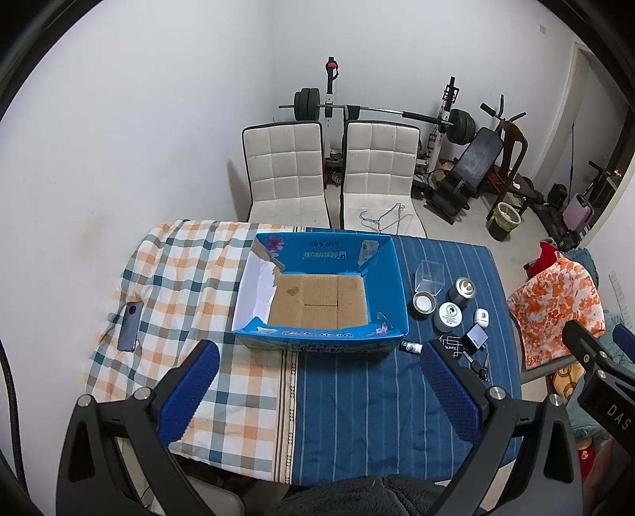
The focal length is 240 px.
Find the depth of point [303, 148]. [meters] 1.08 m.
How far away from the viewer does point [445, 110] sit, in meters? 1.48 m.
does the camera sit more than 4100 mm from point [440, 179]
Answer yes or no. No.
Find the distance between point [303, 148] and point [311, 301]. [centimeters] 84 cm.
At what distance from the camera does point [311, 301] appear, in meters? 0.58 m.
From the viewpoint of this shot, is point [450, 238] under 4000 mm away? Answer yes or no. Yes.
